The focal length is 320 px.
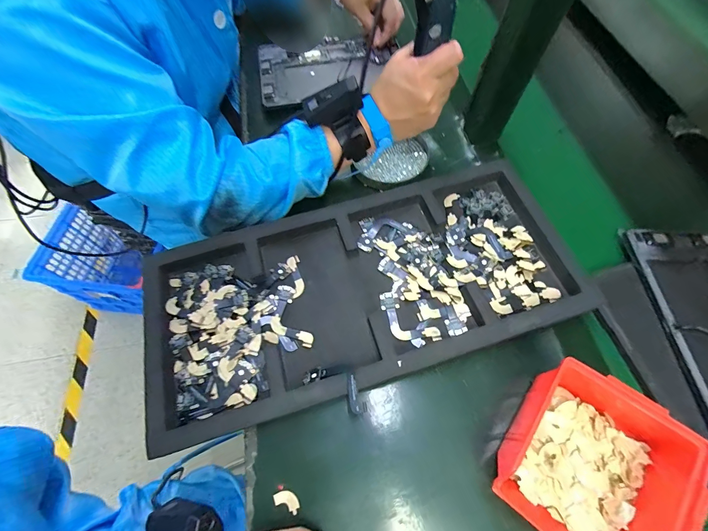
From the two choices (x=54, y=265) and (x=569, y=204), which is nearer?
(x=569, y=204)

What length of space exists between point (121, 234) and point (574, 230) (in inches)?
48.34

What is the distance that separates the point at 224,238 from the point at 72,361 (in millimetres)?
1014

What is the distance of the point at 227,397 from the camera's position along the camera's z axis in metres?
0.334

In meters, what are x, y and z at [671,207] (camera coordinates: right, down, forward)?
(0.522, -0.095, 0.532)

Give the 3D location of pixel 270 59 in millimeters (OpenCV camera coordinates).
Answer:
(-150, -369, 581)

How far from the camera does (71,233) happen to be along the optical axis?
100.8 cm

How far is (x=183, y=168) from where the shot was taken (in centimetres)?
35.7

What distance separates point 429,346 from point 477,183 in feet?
0.772

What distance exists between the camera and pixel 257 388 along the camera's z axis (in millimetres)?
337

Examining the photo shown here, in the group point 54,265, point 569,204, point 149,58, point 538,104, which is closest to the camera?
point 149,58

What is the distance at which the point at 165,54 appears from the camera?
0.350 meters

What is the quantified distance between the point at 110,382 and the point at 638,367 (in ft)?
4.172

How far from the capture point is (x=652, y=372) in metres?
0.343

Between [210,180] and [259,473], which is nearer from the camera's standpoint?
[259,473]

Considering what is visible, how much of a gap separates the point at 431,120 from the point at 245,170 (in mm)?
232

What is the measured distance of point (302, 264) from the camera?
40.3 centimetres

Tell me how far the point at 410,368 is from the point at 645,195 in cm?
54.1

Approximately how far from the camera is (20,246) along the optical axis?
3.842ft

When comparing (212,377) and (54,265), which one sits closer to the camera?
(212,377)

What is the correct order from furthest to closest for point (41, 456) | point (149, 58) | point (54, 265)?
point (54, 265), point (149, 58), point (41, 456)

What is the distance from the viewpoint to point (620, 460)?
29.3 centimetres

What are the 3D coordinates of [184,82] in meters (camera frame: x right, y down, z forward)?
(-0.203, -0.219, 0.388)
